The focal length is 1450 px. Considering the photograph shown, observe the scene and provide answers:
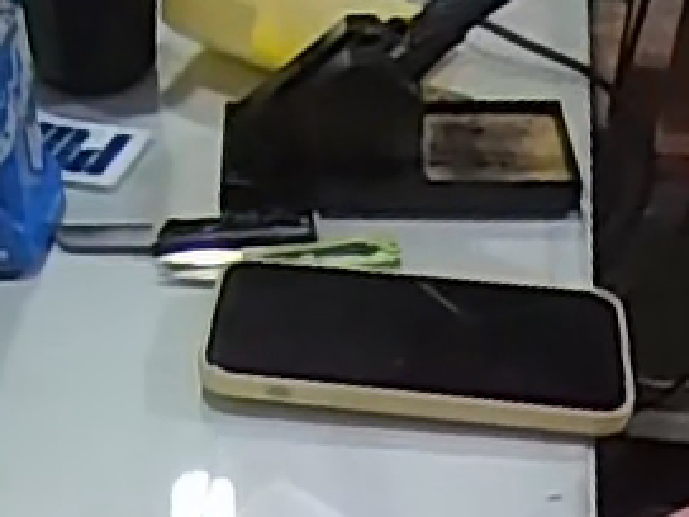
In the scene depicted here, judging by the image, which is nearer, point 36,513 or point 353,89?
point 36,513

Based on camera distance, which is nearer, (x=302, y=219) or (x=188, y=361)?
(x=188, y=361)

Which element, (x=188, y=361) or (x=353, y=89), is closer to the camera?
(x=188, y=361)

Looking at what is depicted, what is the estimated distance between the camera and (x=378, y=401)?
1.840ft

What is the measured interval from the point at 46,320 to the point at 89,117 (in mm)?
166

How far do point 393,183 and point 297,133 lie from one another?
0.05 meters

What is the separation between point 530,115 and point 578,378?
0.17 metres

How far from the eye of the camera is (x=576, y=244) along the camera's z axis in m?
0.68

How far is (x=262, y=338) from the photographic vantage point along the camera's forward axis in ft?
1.99

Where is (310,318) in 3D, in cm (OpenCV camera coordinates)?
(-1.4, 2.5, 60.7)

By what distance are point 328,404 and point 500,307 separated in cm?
9.4

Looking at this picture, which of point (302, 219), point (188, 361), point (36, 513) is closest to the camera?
point (36, 513)

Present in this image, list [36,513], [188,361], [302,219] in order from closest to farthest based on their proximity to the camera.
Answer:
[36,513]
[188,361]
[302,219]

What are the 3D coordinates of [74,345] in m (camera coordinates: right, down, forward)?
(-0.112, 0.036, 0.599)

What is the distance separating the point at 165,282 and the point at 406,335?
0.354ft

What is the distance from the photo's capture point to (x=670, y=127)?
4.645 ft

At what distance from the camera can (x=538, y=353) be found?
0.62m

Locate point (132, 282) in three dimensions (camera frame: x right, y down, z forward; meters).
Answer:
(-0.092, 0.010, 0.634)

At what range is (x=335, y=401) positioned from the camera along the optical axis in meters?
0.56

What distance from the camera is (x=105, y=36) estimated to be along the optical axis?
2.490 feet

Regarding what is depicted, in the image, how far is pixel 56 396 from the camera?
1.885ft

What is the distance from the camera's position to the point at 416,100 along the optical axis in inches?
26.57

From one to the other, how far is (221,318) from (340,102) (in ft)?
0.43
